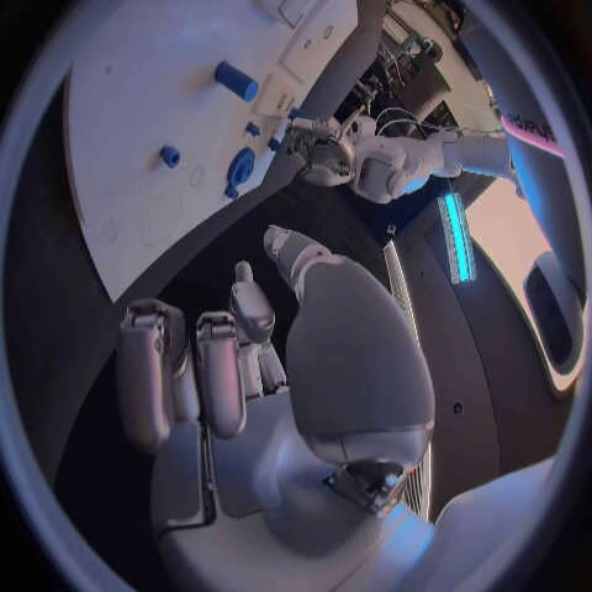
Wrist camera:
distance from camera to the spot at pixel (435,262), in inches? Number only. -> 57.7
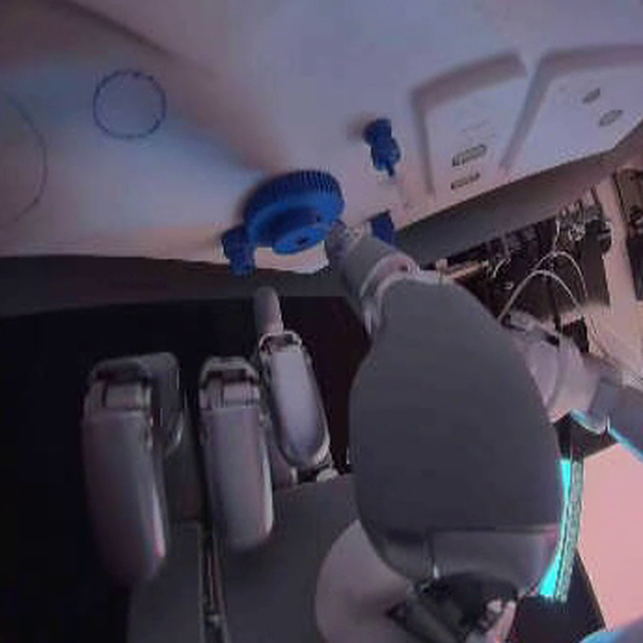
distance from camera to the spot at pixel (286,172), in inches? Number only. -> 4.9
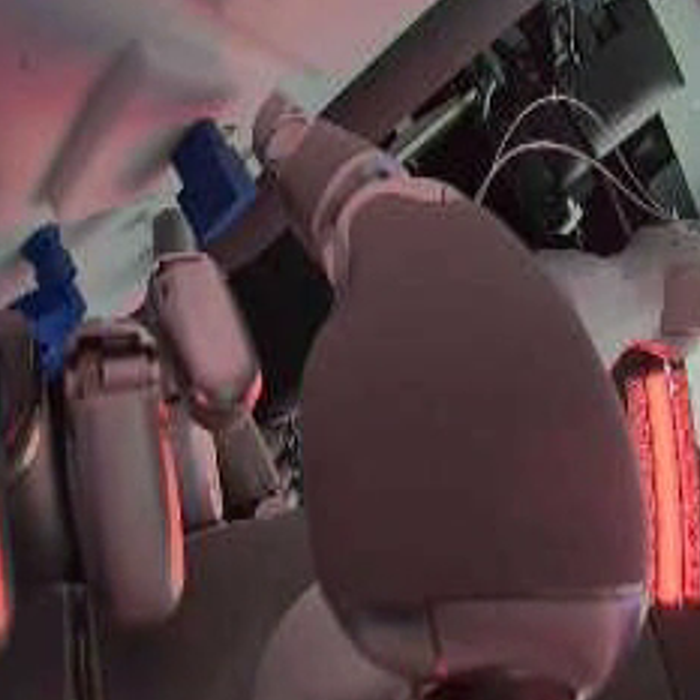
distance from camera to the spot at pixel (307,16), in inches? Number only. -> 4.1
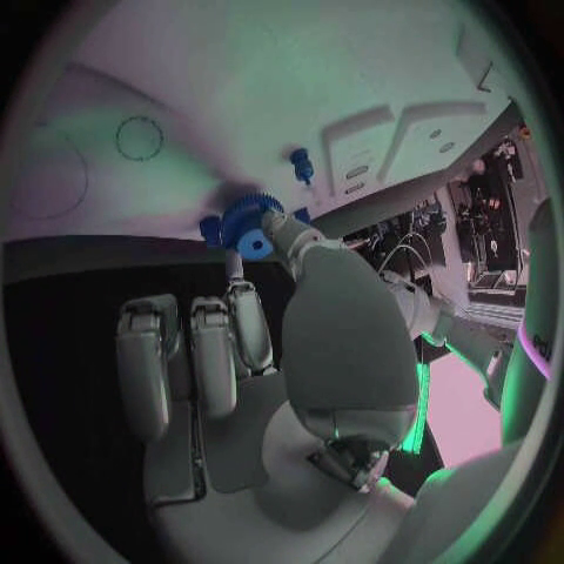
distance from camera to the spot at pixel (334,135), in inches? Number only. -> 3.5
